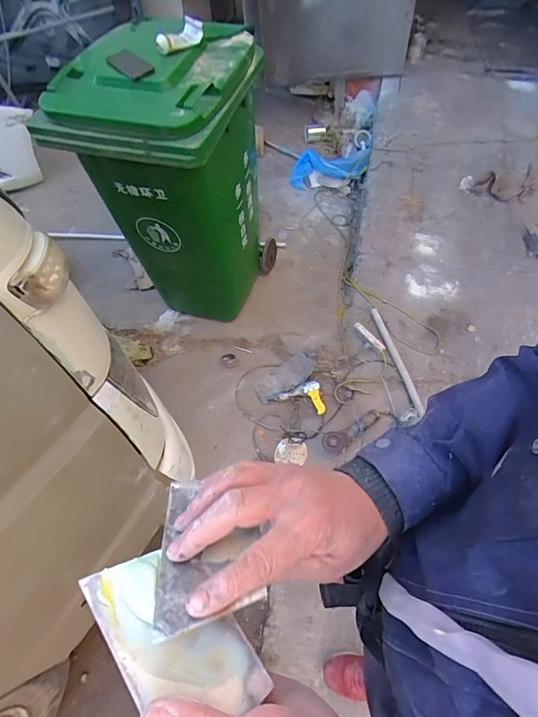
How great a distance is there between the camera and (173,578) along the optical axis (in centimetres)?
27.6

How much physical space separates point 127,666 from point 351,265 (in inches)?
74.77

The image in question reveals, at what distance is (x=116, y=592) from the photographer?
271 millimetres

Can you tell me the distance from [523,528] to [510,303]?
5.797ft

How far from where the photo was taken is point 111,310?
209.7 centimetres

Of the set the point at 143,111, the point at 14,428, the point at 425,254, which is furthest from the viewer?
the point at 425,254

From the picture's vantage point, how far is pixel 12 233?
1.797 feet

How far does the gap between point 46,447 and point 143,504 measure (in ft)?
1.18

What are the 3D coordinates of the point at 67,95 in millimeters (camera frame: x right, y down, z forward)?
(-594, -779, 1178)

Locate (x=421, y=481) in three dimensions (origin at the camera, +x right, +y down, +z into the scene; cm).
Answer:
(12.9, 10.4, 32.5)

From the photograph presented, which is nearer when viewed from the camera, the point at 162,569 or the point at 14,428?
the point at 162,569

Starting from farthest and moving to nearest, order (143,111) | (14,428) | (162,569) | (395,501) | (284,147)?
1. (284,147)
2. (143,111)
3. (14,428)
4. (395,501)
5. (162,569)

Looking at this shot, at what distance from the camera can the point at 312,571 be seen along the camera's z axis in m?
0.29

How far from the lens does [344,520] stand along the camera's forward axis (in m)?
0.29

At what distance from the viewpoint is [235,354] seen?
6.076 ft

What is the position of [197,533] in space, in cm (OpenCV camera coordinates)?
(-5.1, 12.5, 28.1)

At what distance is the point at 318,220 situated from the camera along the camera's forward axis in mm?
2224

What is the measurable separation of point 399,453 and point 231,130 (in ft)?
4.24

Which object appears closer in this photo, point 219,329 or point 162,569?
point 162,569

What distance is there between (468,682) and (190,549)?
0.19 meters

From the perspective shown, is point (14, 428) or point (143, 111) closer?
point (14, 428)

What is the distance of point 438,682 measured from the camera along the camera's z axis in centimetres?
24.2

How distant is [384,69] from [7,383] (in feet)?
8.80
